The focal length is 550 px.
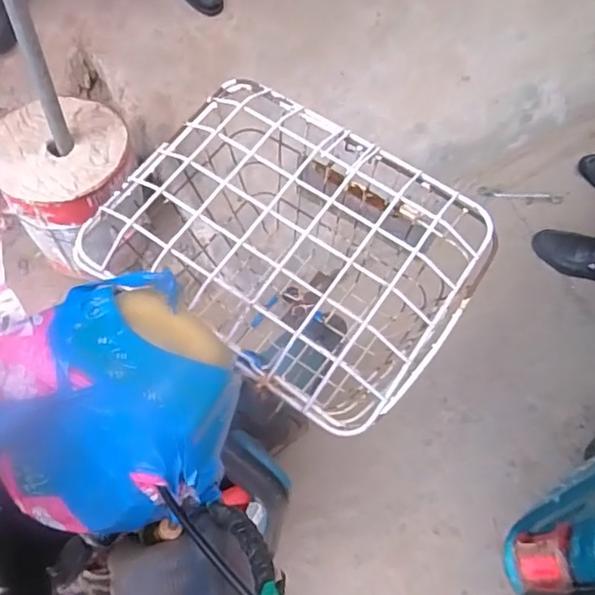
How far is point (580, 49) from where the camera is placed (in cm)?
169.1

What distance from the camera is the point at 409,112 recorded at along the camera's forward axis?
1.629 m

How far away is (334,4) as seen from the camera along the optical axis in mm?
1663

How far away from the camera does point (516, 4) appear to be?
5.651 feet

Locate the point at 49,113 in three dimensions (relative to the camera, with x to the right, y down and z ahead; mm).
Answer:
(-491, -364, 1089)

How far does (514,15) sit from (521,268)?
84.4 centimetres

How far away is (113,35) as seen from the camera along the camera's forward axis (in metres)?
1.574

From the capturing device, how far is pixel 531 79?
1.682 m

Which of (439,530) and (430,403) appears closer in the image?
(439,530)

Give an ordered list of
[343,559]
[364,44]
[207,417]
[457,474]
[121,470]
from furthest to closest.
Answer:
[364,44] → [457,474] → [343,559] → [207,417] → [121,470]

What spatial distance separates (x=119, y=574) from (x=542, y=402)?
1201 mm

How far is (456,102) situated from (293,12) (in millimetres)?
556

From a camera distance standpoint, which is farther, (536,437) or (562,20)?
(562,20)

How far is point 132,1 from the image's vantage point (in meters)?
1.583

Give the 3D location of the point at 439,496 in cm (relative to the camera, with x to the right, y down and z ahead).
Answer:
(32.3, 45.1, 124.8)

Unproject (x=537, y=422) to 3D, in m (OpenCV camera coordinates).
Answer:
(0.568, 0.295, 1.299)

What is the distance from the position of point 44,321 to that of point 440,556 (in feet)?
3.582

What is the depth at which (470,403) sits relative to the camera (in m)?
1.348

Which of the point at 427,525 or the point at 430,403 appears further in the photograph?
the point at 430,403

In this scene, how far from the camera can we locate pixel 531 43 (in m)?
1.705

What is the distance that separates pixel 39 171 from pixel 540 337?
48.61 inches

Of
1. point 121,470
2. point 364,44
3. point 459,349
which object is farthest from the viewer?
point 364,44

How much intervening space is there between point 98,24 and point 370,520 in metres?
1.498
